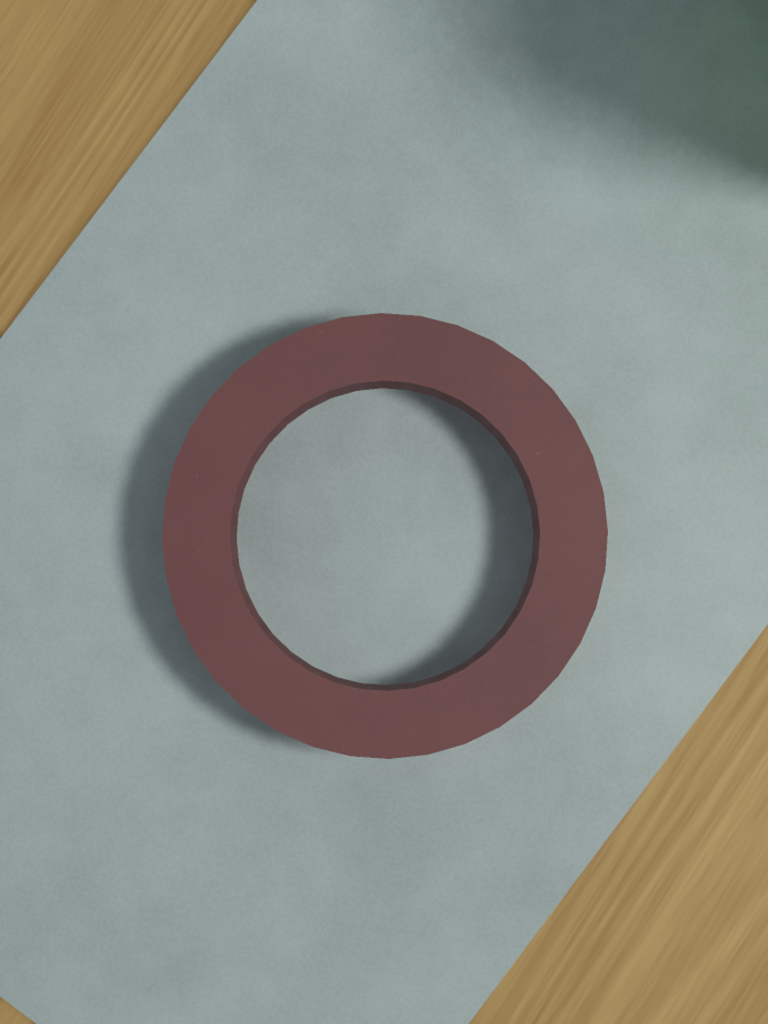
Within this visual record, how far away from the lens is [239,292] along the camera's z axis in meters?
0.55

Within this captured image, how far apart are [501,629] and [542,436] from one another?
2.10 inches

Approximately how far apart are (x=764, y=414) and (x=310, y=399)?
0.12 metres

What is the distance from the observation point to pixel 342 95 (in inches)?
21.58

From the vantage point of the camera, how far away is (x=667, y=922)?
545mm

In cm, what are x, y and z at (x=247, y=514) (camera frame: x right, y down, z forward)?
(-3.5, 0.1, 54.6)

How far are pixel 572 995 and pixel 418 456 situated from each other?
0.14 meters

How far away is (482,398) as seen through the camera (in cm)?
52.2

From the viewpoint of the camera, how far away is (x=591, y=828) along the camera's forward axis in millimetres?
544

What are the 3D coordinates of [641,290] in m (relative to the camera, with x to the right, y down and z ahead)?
(0.066, -0.057, 0.547)

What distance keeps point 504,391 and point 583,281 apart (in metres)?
0.04

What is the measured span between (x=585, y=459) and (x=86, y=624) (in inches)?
5.29

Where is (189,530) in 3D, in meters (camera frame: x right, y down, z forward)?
(-0.048, 0.005, 0.522)

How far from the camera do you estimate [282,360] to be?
52.3 centimetres

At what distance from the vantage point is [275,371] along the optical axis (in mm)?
523

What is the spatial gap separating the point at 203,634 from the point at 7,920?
93 millimetres

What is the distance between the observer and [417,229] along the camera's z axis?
21.55 inches

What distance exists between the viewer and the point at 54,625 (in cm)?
54.5
